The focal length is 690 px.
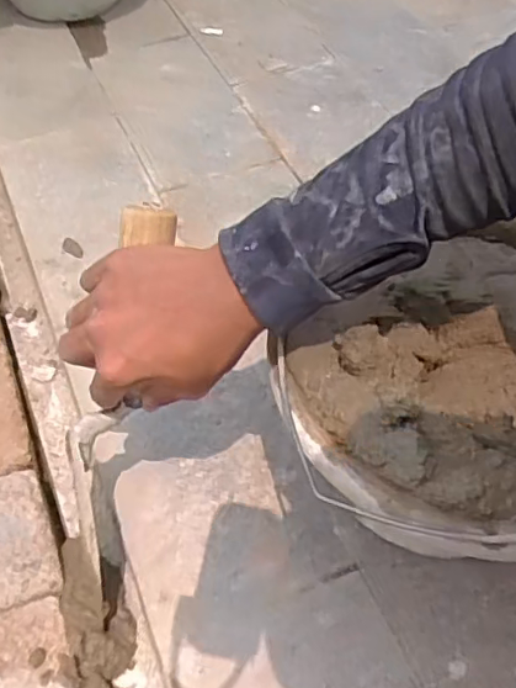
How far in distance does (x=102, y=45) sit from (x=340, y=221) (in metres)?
0.731

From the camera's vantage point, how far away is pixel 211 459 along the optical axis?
553 millimetres

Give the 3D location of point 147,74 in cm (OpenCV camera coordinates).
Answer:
(-14.7, -35.7, 89.3)

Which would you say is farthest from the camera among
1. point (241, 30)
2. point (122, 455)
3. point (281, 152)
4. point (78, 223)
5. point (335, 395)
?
point (241, 30)

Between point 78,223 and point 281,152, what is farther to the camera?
point 281,152

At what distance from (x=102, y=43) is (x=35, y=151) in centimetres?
24.2

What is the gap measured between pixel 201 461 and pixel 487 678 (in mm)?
247

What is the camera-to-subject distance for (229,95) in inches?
33.90

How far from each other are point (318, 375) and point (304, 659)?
200mm

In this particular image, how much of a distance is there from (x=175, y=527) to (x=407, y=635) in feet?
0.587

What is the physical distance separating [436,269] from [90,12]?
2.509ft

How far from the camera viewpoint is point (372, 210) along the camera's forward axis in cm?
33.8

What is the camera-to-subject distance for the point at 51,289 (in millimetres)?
662

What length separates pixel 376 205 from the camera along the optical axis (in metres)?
0.337

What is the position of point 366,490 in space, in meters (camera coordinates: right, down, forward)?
(0.058, 0.078, 0.374)

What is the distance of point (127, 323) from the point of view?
375 millimetres

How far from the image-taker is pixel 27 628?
0.476 m

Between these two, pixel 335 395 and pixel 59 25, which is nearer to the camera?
pixel 335 395

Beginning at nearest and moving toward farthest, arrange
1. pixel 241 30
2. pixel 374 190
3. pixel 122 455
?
pixel 374 190
pixel 122 455
pixel 241 30

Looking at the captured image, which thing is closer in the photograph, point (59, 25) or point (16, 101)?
point (16, 101)

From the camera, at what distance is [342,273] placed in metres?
0.351

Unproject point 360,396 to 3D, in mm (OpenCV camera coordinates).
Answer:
(58, 30, 396)

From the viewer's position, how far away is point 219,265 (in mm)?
362
